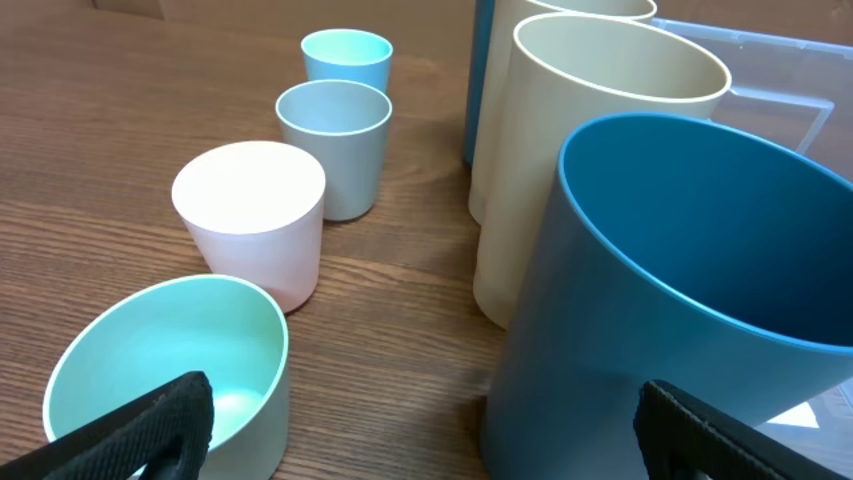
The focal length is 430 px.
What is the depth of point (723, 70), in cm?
17.9
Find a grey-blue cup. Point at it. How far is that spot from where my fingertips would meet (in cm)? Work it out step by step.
Where the fingertips would meet: pixel (424, 394), depth: about 9.5 cm
Grey-blue cup: pixel (333, 112), depth: about 32.7 cm
Ahead = object depth - fingertip depth = 32.7 - 9.5 = 23.2 cm
Right of the fingertips: about -7.1 cm
Down from the fingertips: about -13.1 cm
Total distance = sqrt(ahead^2 + right^2 + down^2) = sqrt(23.2^2 + (-7.1)^2 + (-13.1)^2) = 27.6 cm
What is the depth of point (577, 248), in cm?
10.2
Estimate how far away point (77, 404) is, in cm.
14.9
